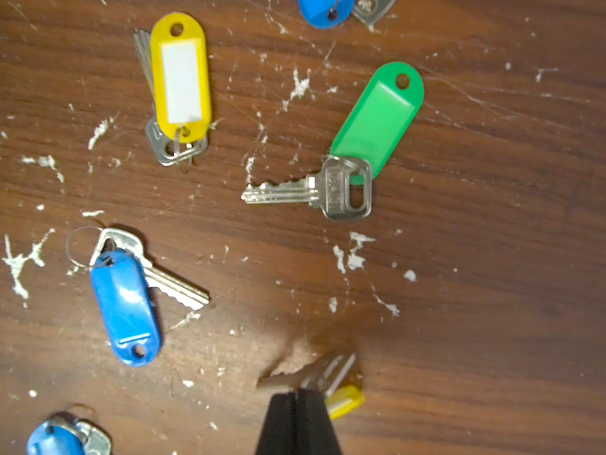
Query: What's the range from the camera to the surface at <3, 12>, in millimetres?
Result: 145
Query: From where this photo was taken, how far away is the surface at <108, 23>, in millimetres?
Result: 145
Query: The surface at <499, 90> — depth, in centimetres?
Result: 14.8
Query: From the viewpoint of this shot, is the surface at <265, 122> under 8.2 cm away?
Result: no
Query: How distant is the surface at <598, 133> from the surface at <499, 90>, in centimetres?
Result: 4.4
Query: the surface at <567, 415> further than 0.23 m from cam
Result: no
